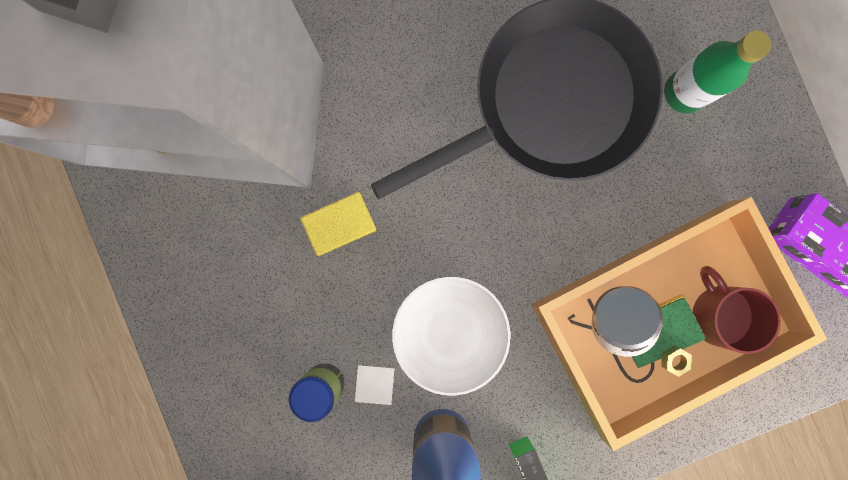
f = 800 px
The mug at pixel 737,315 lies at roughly 106.5 cm from the camera.
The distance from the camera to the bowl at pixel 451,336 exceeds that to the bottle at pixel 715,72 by 14.6 cm.
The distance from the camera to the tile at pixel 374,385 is 106.7 cm.
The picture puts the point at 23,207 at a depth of 193.6 cm.
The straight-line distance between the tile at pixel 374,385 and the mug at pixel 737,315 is 49.1 cm.
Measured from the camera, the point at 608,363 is 106.7 cm away.
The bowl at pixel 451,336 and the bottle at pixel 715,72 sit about 46.2 cm from each other.
